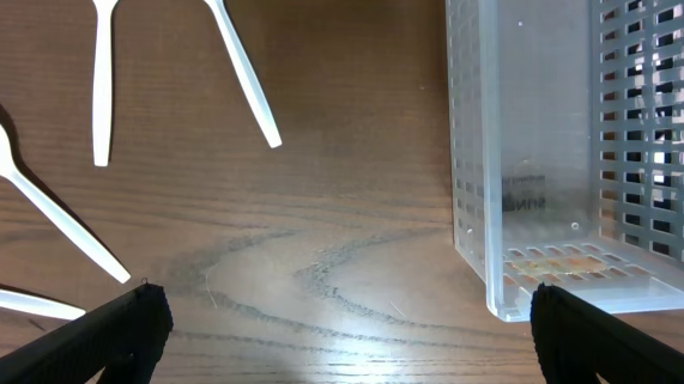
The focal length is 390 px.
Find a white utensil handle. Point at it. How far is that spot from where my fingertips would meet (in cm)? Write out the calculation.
Where the fingertips would meet: pixel (342, 307), depth ≈ 9.5 cm
White utensil handle: pixel (72, 229), depth ≈ 26.3 cm
Forward = object depth − fingertip depth = 26.3 − 9.5 = 16.8 cm
Right of the fingertips ≈ -18.6 cm
Down from the fingertips ≈ 0.7 cm
Distance = √(forward² + right² + down²) = √(16.8² + (-18.6)² + 0.7²) = 25.1 cm
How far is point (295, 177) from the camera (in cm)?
27.1
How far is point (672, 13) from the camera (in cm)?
22.2
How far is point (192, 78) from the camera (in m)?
0.26
